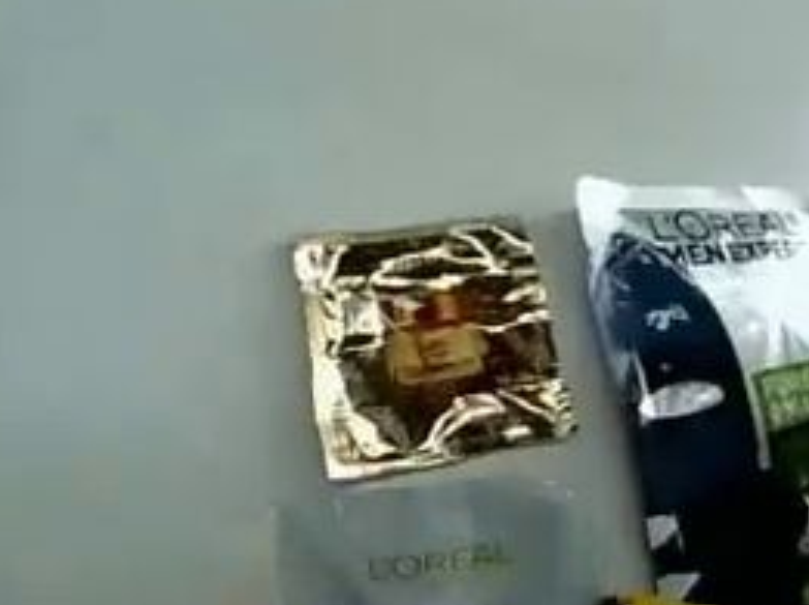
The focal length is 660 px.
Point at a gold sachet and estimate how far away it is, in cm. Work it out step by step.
Pixel: (429, 321)
Edge pixels: (310, 361), (549, 325)
Size in pixels = √((549 - 310)² + (361 - 325)²) = 242 px
Actual size ≈ 6.3 cm
Depth = focal length · actual size / size in pixels = 660 · 6.3 / 242 = 17.2 cm
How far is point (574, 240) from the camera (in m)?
0.185
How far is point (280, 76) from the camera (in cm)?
18.9
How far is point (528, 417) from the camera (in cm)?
16.2
